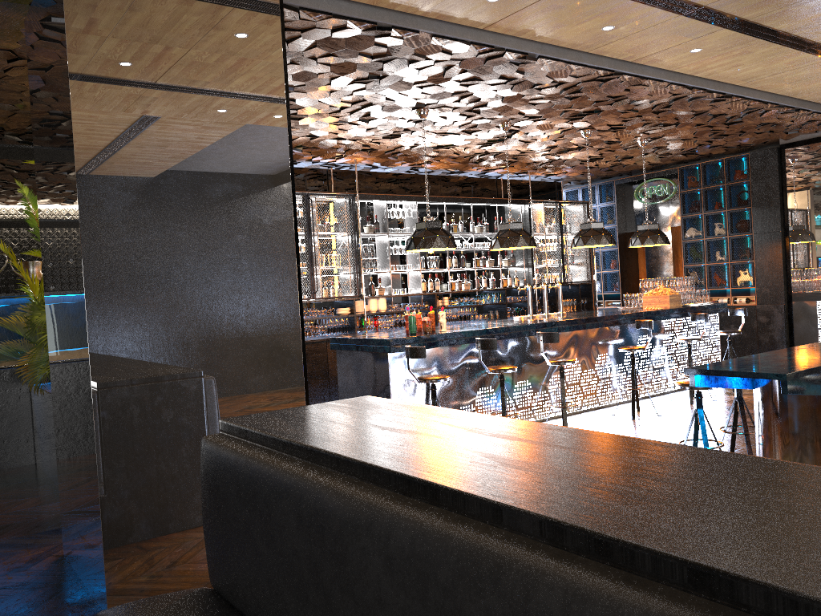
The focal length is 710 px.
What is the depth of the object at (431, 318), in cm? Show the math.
Opposite edges: (430, 306), (433, 333)
Actual size ≈ 30.4 cm
Size in the image = √((433 - 430)² + (333 - 306)²) = 27 px
Distance from the camera = focal length × actual size / size in the image = 710 × 30.4 / 27 = 799.4 cm
